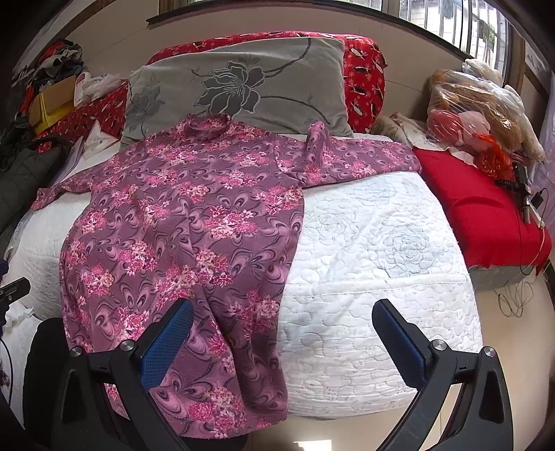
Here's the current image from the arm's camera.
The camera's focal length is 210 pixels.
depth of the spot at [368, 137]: 49.6 centimetres
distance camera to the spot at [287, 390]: 18.3 centimetres
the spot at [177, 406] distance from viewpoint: 11.8 centimetres
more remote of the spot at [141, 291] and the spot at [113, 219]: the spot at [113, 219]
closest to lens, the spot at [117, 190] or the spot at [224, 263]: the spot at [224, 263]
